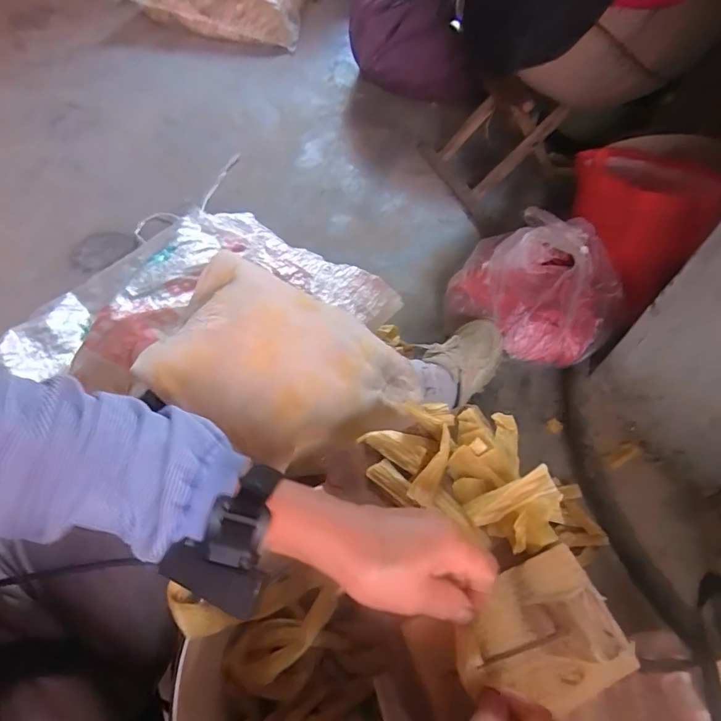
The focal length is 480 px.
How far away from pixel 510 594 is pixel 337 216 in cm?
91.2

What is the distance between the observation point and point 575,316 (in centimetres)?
82.3

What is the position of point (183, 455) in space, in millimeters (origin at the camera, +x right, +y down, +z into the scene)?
(-109, 59, 297)

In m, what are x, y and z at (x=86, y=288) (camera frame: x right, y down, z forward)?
(-0.508, -0.134, 0.897)

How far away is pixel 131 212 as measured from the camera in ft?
3.53

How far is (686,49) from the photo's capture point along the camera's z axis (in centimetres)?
82.4

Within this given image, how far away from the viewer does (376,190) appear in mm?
1168

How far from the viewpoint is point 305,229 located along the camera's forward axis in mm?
1112

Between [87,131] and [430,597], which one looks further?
[87,131]

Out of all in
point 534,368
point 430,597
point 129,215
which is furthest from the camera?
point 129,215

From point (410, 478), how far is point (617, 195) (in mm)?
696

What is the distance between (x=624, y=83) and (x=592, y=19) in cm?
13.1

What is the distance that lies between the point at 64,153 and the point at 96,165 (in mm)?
127

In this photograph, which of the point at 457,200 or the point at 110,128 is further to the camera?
the point at 110,128

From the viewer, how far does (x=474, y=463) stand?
0.41 meters

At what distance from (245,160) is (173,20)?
1.03 m

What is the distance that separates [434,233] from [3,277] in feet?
3.13

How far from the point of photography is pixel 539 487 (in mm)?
385

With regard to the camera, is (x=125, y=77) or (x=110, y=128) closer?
(x=110, y=128)

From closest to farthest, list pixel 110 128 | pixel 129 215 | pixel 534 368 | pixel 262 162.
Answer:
pixel 534 368
pixel 129 215
pixel 262 162
pixel 110 128

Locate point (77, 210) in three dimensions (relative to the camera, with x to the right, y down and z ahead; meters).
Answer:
(-0.635, -0.337, 1.084)

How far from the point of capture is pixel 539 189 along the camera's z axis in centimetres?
115.1

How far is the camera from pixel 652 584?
655 millimetres
